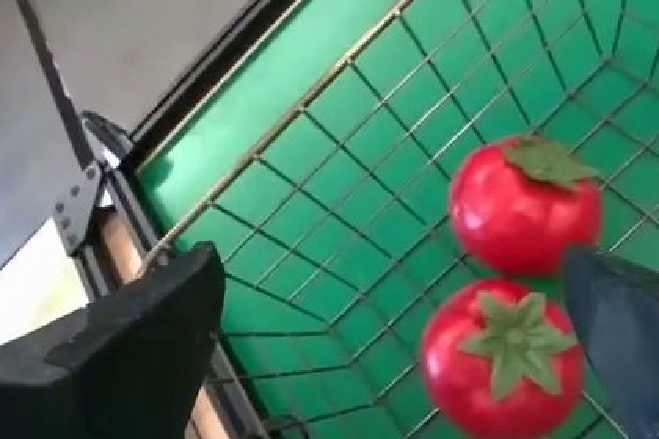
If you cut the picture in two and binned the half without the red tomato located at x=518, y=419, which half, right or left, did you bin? left
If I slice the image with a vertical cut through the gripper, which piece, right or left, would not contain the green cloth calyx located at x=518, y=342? left
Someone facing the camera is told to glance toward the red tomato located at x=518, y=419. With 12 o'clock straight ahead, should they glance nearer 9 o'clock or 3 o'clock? 9 o'clock
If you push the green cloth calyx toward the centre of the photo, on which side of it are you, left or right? right
